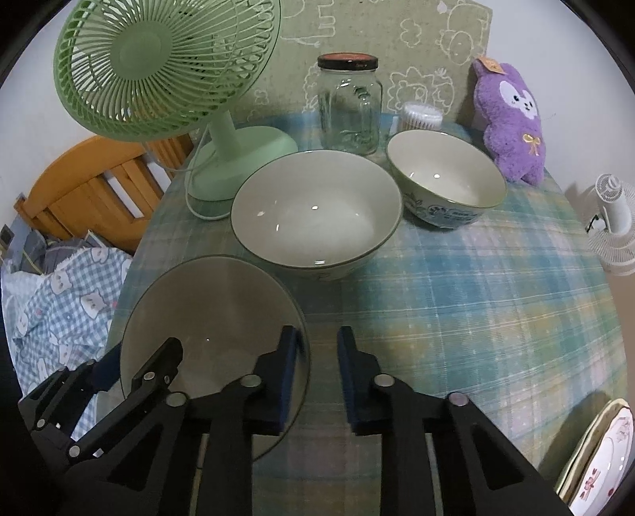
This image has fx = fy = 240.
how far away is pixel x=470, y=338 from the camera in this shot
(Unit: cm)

approximately 17.3 cm

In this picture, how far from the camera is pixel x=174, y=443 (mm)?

approximately 47 mm

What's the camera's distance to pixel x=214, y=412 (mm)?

approximately 65 mm

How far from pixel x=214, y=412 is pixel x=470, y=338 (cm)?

approximately 19.7 cm

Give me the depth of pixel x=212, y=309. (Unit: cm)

approximately 16.1 cm

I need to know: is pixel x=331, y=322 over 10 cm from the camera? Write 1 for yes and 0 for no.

1

